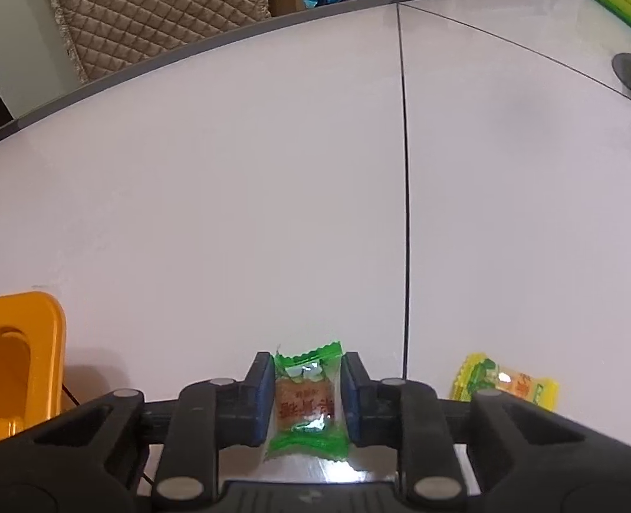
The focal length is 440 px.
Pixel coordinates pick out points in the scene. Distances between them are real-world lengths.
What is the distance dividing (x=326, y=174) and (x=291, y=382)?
0.400 ft

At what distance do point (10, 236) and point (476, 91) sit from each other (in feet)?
1.040

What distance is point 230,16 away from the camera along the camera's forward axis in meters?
0.812

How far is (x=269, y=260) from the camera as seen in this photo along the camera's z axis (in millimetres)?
206

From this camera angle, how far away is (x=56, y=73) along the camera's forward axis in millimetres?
976

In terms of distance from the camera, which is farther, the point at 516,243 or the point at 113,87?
the point at 113,87

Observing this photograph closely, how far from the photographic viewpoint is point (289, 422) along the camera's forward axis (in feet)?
0.471

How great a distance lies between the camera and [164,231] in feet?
0.719

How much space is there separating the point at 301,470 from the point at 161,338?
0.085 metres

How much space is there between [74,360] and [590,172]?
0.301 meters

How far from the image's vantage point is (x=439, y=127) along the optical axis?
0.814 ft

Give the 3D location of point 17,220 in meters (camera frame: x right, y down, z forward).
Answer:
(-0.189, -0.023, 0.232)

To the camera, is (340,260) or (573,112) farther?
(573,112)

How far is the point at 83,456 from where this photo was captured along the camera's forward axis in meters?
0.063

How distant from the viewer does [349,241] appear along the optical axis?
20.9 cm

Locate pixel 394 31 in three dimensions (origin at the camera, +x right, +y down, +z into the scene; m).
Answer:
(0.063, -0.177, 0.311)

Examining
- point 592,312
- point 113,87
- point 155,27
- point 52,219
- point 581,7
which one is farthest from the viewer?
point 155,27

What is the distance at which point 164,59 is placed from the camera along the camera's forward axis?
308 mm

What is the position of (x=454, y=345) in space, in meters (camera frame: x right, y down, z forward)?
(0.059, 0.038, 0.178)

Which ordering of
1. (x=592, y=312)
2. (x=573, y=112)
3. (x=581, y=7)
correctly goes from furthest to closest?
(x=581, y=7), (x=573, y=112), (x=592, y=312)

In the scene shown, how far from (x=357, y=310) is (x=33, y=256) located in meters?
0.184

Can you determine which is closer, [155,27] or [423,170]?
[423,170]

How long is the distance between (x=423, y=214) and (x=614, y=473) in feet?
0.562
